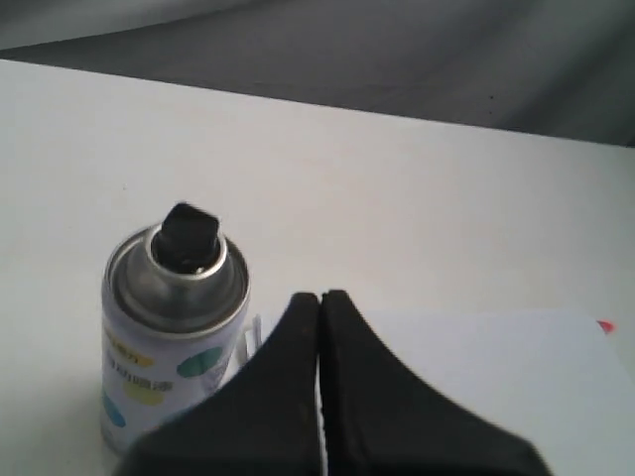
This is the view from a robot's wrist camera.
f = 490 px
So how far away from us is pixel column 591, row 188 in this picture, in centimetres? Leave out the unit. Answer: 62.0
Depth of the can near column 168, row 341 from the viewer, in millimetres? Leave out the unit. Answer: 189
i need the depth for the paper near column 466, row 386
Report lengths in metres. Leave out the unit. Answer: 0.369
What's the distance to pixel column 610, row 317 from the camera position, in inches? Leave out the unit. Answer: 18.4
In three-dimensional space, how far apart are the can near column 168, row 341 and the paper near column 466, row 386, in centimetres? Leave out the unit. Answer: 26.1
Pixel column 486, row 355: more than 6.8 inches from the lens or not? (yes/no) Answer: Yes.
